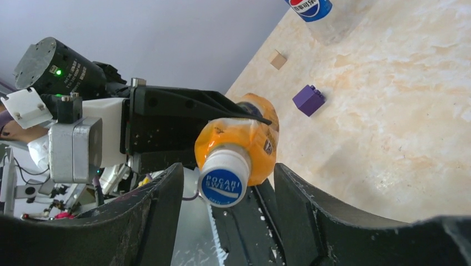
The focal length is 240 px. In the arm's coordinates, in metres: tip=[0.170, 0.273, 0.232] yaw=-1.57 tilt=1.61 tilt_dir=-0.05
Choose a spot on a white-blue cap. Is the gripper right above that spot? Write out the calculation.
White-blue cap: pixel (223, 180)
Going straight down, the gripper lands at: (229, 167)
Offset right in the image ≈ -0.001 m
Offset up in the image ≈ -0.010 m
Image right, in the arm's axes = (cos(yaw), sin(yaw)) = (cos(-1.57), sin(-1.57)) = (0.001, -1.000)
Image up, in the arm's axes = (-sin(yaw), cos(yaw)) = (1.000, 0.001)
Move = offset right × image right + offset up × image up = -0.001 × (0.001, -1.000) + (-0.010) × (1.000, 0.001) = (-0.010, 0.001) m
New position = tip + move = (0.170, 0.273) + (-0.010, 0.001) = (0.160, 0.274) m
Distance to move = √((-0.010)² + 0.001²) = 0.010 m
Lined up (within 0.02 m)? 0.010 < 0.02, so yes
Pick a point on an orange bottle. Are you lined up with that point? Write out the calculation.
Orange bottle: pixel (236, 143)
Going straight down, the gripper lands at: (229, 167)
Offset right in the image ≈ -0.002 m
Offset up in the image ≈ 0.025 m
Image right, in the arm's axes = (cos(yaw), sin(yaw)) = (cos(-1.57), sin(-1.57)) = (0.001, -1.000)
Image up, in the arm's axes = (-sin(yaw), cos(yaw)) = (1.000, 0.001)
Move = offset right × image right + offset up × image up = -0.002 × (0.001, -1.000) + 0.025 × (1.000, 0.001) = (0.025, 0.002) m
New position = tip + move = (0.170, 0.273) + (0.025, 0.002) = (0.195, 0.275) m
Distance to move = √(0.025² + 0.002²) = 0.025 m
Lined up (within 0.02 m)? 0.025 ≥ 0.02, so no
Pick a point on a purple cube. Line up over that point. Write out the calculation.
Purple cube: pixel (309, 99)
Going straight down, the gripper lands at: (229, 167)
Offset right in the image ≈ -0.007 m, after correcting for the viewing angle (in raw pixels, the point is right of the landing spot)
Offset up in the image ≈ 0.235 m
Image right, in the arm's axes = (cos(yaw), sin(yaw)) = (cos(-1.57), sin(-1.57)) = (0.001, -1.000)
Image up, in the arm's axes = (-sin(yaw), cos(yaw)) = (1.000, 0.001)
Move = offset right × image right + offset up × image up = -0.007 × (0.001, -1.000) + 0.235 × (1.000, 0.001) = (0.235, 0.007) m
New position = tip + move = (0.170, 0.273) + (0.235, 0.007) = (0.405, 0.280) m
Distance to move = √(0.235² + 0.007²) = 0.235 m
Lined up before the move (within 0.02 m)? 0.235 ≥ 0.02, so no
